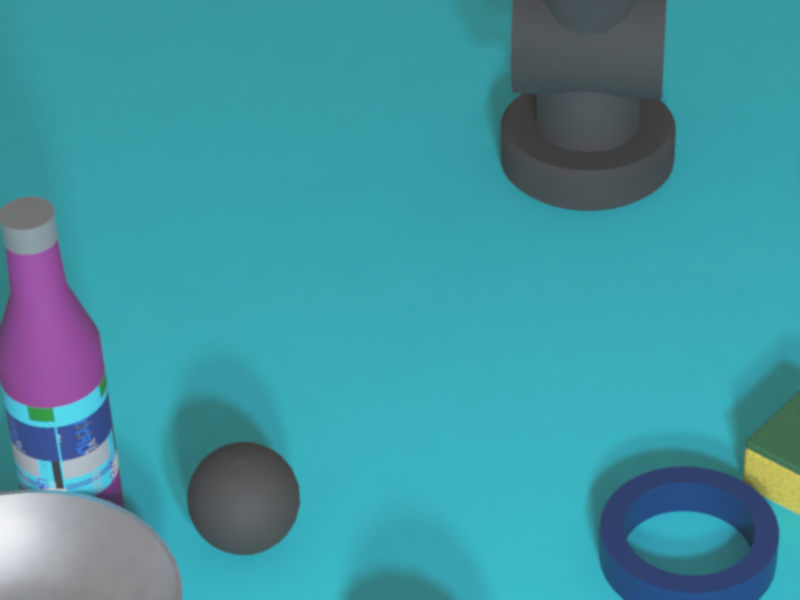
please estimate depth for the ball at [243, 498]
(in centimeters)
137 cm.
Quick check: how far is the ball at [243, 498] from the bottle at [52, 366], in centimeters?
14 cm.
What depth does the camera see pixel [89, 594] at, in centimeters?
138 cm.
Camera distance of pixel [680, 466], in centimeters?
143 cm.
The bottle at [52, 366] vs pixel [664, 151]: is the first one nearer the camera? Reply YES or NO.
YES.
